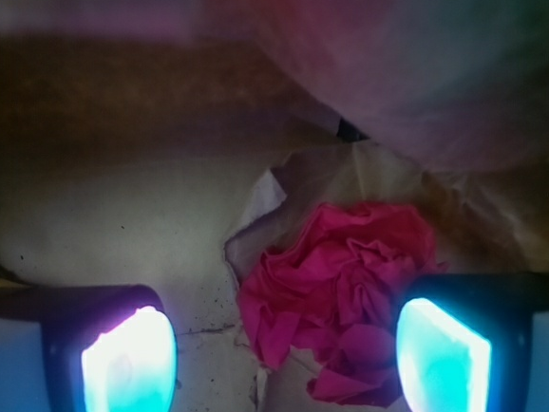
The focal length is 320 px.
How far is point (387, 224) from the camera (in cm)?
8.0
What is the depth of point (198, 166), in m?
0.113
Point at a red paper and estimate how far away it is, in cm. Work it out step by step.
Position in the image: (324, 295)
Edge pixels: (257, 265), (397, 314)
Size in the image = sqrt((397 - 257)^2 + (314 - 265)^2) = 148 px
Physical size: about 3.7 cm
Distance = focal length * physical size / size in the image = 320 * 3.7 / 148 = 8.0 cm
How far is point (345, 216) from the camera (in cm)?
8.2
